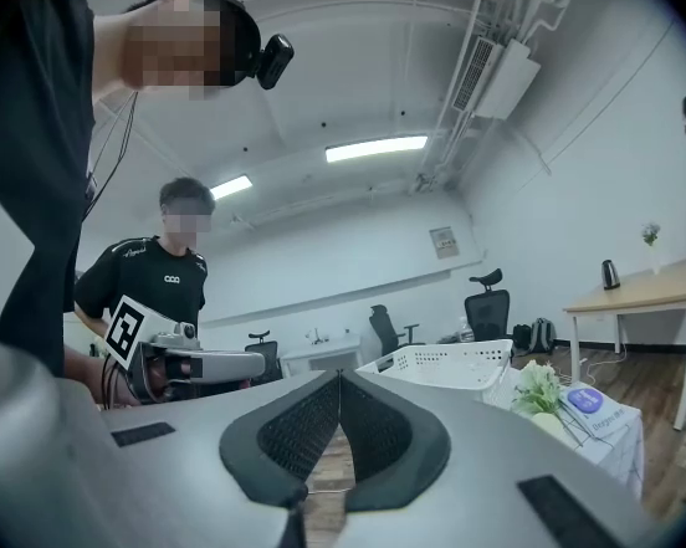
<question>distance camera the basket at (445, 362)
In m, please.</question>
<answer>0.509 m, roughly.</answer>
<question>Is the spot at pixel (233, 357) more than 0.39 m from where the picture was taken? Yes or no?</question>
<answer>no</answer>
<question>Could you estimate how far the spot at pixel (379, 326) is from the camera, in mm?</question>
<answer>I'd estimate 2684 mm.</answer>
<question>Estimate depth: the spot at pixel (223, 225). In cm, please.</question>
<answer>It's 324.0 cm away.</answer>
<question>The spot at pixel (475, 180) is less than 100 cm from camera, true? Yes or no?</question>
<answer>no</answer>
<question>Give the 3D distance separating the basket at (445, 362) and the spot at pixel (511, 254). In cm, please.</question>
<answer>298.1 cm or so.</answer>
